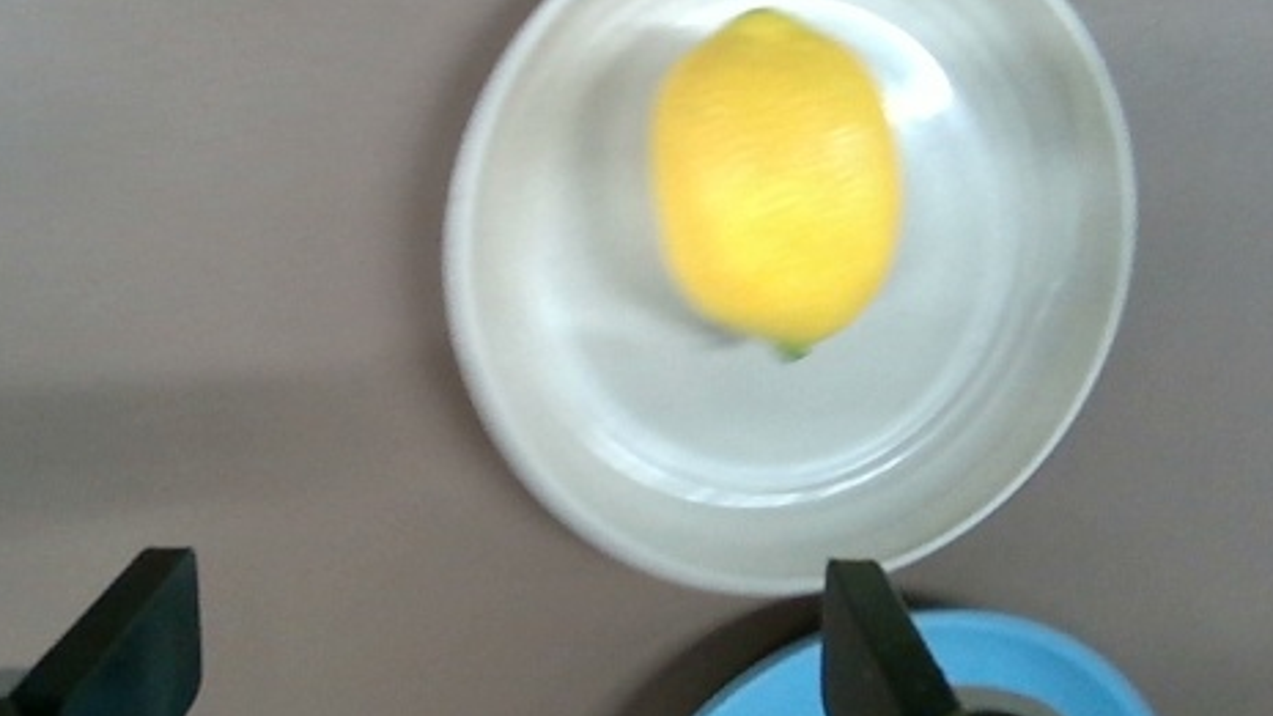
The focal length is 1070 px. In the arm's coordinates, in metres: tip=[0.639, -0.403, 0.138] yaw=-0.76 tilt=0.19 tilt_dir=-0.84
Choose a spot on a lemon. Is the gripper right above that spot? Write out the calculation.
Lemon: at (777, 182)
Going straight down, the gripper lands at: (449, 378)
Gap right in the picture ~ 0.072 m
Gap up in the picture ~ 0.059 m
Picture right, in the arm's axes = (cos(yaw), sin(yaw)) = (cos(-0.76), sin(-0.76)) = (0.725, -0.689)
Picture up, in the arm's axes = (-sin(yaw), cos(yaw)) = (0.689, 0.725)
Move = gap right * picture right + gap up * picture up = 0.072 * (0.725, -0.689) + 0.059 * (0.689, 0.725) = (0.093, -0.007) m
Goal = tip + move = (0.639, -0.403) + (0.093, -0.007) = (0.732, -0.410) m
Distance to move = sqrt(0.093**2 + (-0.007)**2) = 0.093 m
Lined up (within 0.02 m)? 0.093 >= 0.02, so no
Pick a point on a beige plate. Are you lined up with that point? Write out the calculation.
Beige plate: at (1010, 445)
Going straight down, the gripper lands at: (449, 378)
Gap right in the picture ~ 0.164 m
Gap up in the picture ~ -0.026 m
Picture right, in the arm's axes = (cos(yaw), sin(yaw)) = (cos(-0.76), sin(-0.76)) = (0.725, -0.689)
Picture up, in the arm's axes = (-sin(yaw), cos(yaw)) = (0.689, 0.725)
Move = gap right * picture right + gap up * picture up = 0.164 * (0.725, -0.689) + (-0.026) * (0.689, 0.725) = (0.101, -0.132) m
Goal = tip + move = (0.639, -0.403) + (0.101, -0.132) = (0.740, -0.535) m
Distance to move = sqrt(0.101**2 + (-0.132)**2) = 0.166 m
Lined up (within 0.02 m)? 0.166 >= 0.02, so no
